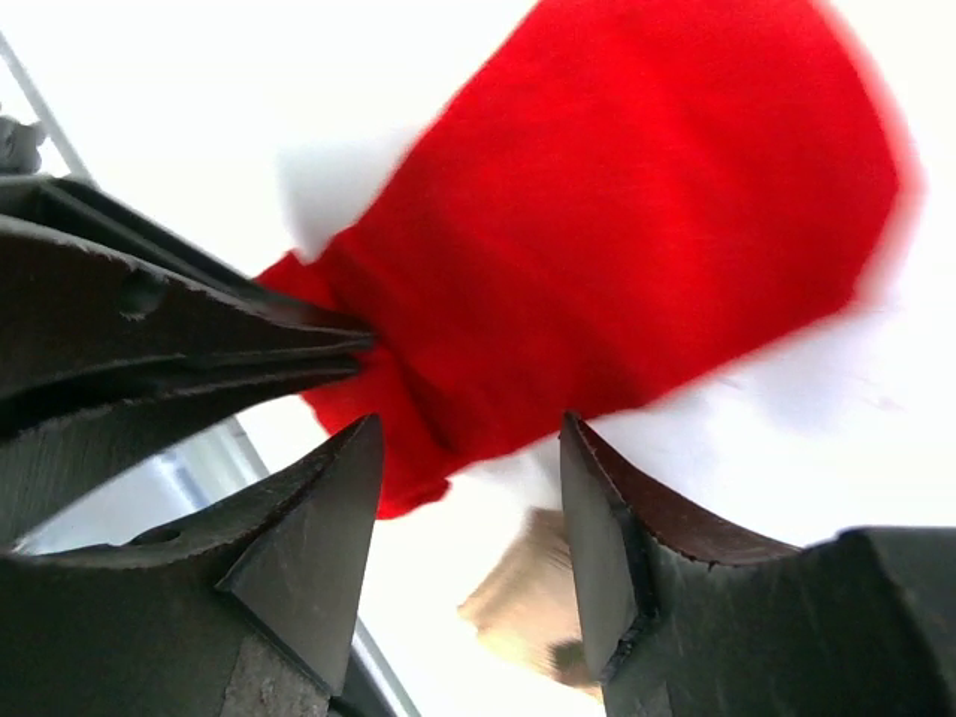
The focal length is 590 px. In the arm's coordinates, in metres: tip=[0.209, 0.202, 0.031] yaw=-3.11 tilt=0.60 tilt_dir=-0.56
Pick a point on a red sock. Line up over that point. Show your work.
Red sock: at (659, 185)
Going straight down, the gripper lands at: (496, 399)
Error right in the picture: about 0.035 m
Error up in the picture: about 0.061 m
Picture right, in the arm's axes = (cos(yaw), sin(yaw)) = (cos(-3.11), sin(-3.11)) = (-1.000, -0.032)
Picture up, in the arm's axes = (-sin(yaw), cos(yaw)) = (0.032, -1.000)
Move = error right * picture right + error up * picture up = 0.035 * (-1.000, -0.032) + 0.061 * (0.032, -1.000) = (-0.033, -0.062) m
New position = tip + move = (0.209, 0.202) + (-0.033, -0.062) = (0.176, 0.140) m
Distance to move = sqrt((-0.033)^2 + (-0.062)^2) = 0.070 m
Already lined up (within 0.02 m)? 0.070 >= 0.02, so no
